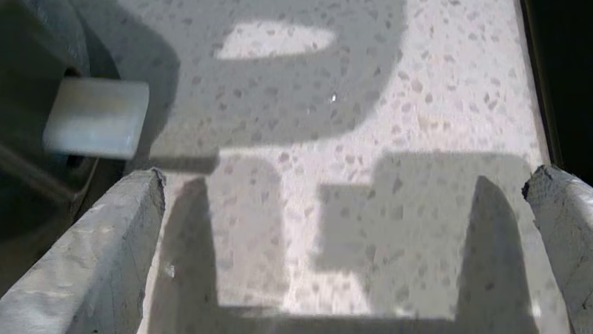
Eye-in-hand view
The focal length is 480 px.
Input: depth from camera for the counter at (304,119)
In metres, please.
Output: 0.155 metres
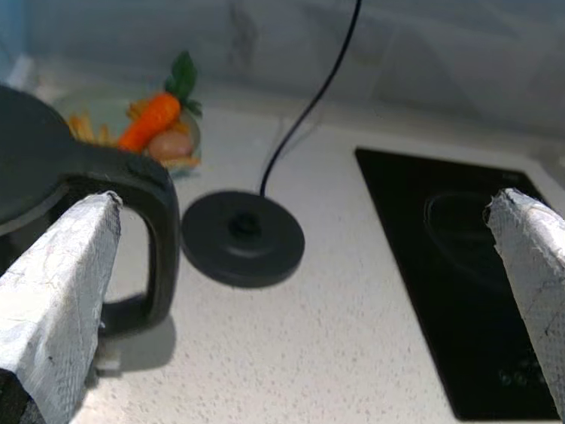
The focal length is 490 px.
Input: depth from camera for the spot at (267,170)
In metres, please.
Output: 0.637 metres
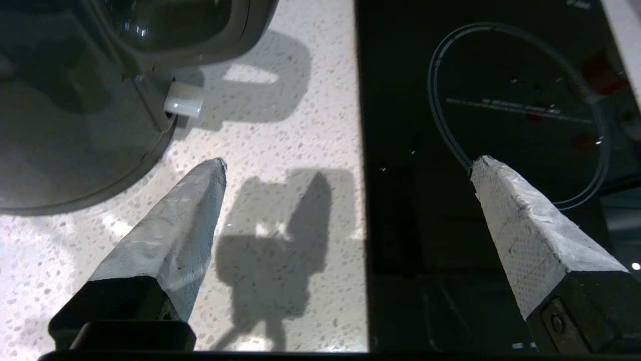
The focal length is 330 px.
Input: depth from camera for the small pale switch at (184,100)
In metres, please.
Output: 0.173 metres
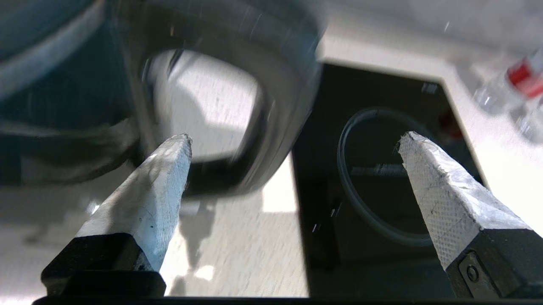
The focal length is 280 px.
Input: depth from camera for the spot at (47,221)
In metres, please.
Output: 0.228 metres
